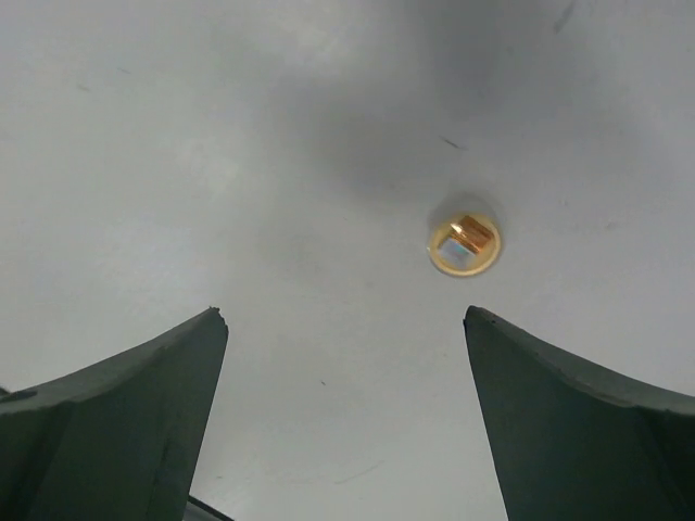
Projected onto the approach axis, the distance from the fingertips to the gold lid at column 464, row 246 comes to 7 centimeters.
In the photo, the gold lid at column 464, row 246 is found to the right of the gripper.
